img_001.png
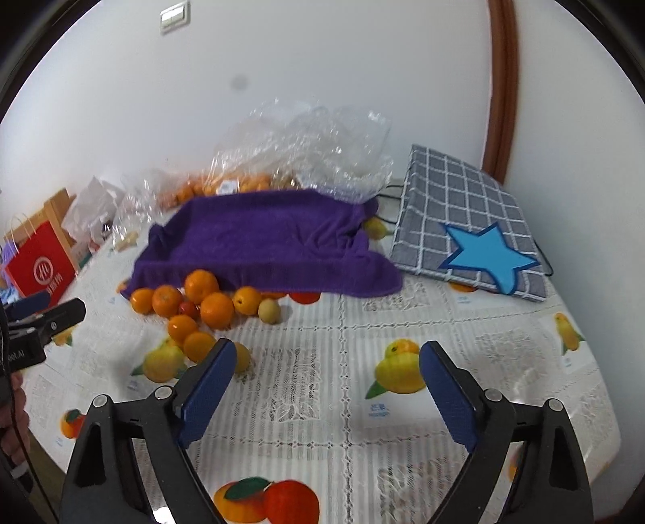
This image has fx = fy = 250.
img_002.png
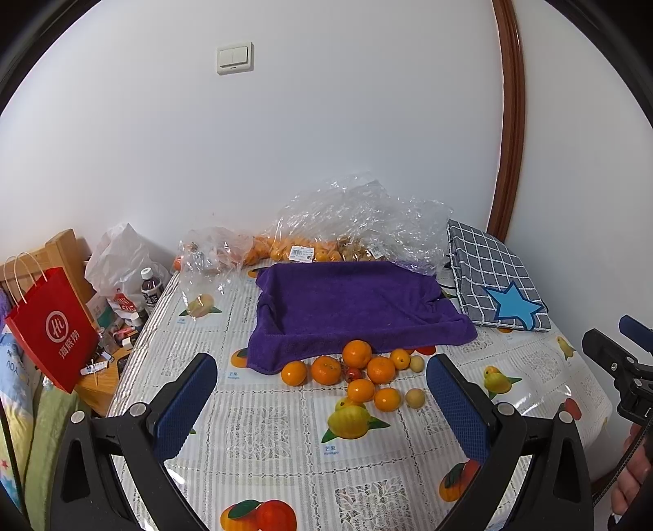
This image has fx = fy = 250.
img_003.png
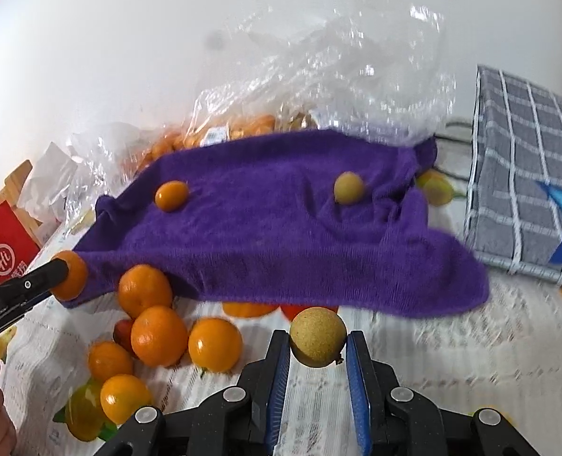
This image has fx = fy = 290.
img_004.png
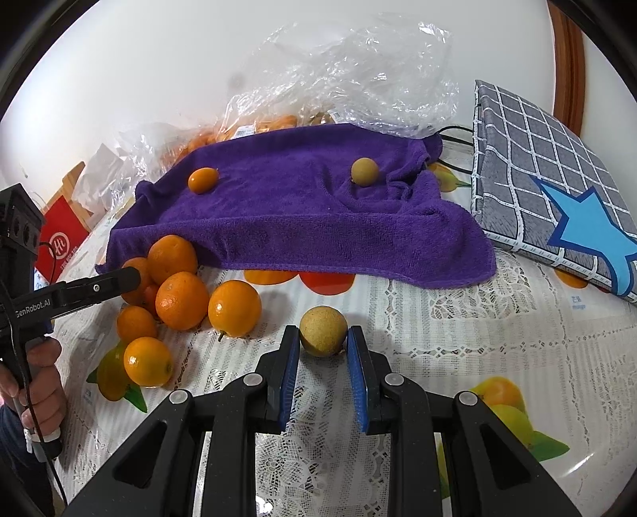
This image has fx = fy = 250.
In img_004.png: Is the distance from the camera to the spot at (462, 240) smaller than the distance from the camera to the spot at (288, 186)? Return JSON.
{"estimate": true}
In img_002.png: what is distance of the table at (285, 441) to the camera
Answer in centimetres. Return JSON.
{"estimate_cm": 25.3}
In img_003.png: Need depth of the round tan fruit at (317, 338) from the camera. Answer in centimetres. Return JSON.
{"estimate_cm": 10.9}
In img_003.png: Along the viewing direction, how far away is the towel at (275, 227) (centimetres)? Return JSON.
{"estimate_cm": 24.8}
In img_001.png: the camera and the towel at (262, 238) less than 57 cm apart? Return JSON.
{"estimate": true}
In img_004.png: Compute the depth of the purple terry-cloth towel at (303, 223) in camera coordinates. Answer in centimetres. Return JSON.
{"estimate_cm": 14.7}
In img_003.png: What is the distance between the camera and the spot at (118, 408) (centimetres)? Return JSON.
{"estimate_cm": 12.4}
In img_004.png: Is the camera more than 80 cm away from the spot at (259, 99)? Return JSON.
{"estimate": false}
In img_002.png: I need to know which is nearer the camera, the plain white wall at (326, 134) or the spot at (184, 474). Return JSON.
{"estimate": "spot at (184, 474)"}
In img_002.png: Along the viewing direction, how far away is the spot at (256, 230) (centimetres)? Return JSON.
{"estimate_cm": 66.6}
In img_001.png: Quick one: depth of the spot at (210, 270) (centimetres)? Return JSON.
{"estimate_cm": 28.1}
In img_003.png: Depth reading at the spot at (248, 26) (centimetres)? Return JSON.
{"estimate_cm": 32.5}
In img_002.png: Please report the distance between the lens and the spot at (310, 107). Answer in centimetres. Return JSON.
{"estimate_cm": 50.2}
